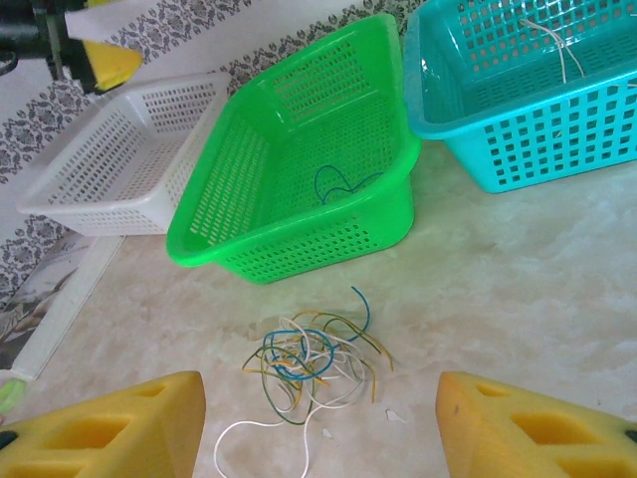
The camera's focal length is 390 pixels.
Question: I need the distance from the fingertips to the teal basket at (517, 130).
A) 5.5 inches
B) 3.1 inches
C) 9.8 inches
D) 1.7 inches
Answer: C) 9.8 inches

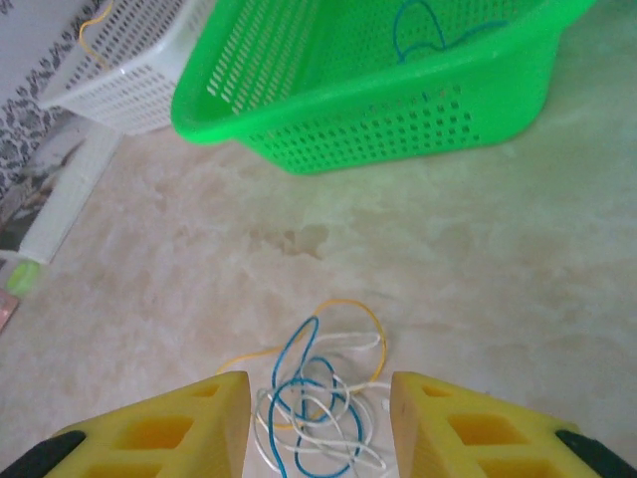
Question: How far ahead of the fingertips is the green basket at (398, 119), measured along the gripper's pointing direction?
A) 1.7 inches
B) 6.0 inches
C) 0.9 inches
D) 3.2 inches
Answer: B) 6.0 inches

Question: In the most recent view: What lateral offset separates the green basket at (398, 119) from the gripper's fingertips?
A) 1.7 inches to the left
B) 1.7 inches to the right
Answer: B) 1.7 inches to the right

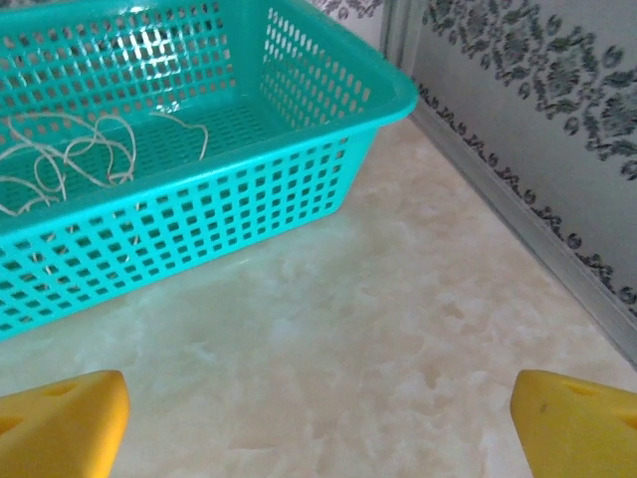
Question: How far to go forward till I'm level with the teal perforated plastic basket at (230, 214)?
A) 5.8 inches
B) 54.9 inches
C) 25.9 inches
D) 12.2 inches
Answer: A) 5.8 inches

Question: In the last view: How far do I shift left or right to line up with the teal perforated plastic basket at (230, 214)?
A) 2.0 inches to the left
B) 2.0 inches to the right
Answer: A) 2.0 inches to the left

